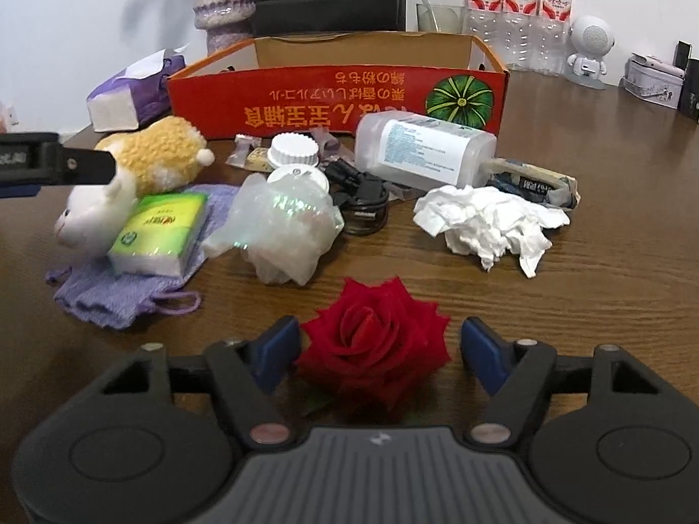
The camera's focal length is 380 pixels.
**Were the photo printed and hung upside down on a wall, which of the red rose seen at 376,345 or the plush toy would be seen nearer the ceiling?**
the red rose

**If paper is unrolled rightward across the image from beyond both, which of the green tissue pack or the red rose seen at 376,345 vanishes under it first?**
the green tissue pack

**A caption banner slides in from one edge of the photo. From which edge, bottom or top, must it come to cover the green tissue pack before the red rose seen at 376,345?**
top

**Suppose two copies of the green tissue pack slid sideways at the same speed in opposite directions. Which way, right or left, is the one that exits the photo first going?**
left

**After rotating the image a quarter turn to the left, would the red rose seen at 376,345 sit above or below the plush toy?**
above

